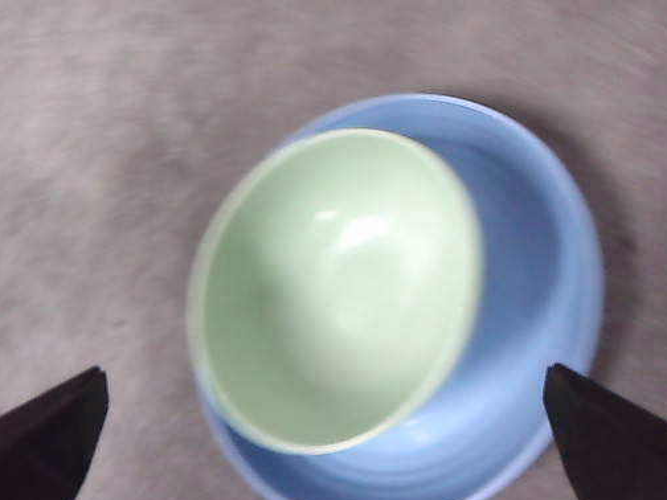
Range to the green bowl at <336, 273>, in millimetres? Just the number. 315
Distance and direction, both horizontal and vertical, from the gripper's aim to the blue plate at <416, 475>, in millimetres? Just the number. Use signs: + is right and down. 39, 120
How far should you strafe to line up with the green bowl at <336, 273>, in millimetres? Just the number. Count right as positive. 5
Along the approach axis only, how far from the fingertips to the blue plate at <416, 475>, in millimetres? Just the number. 105
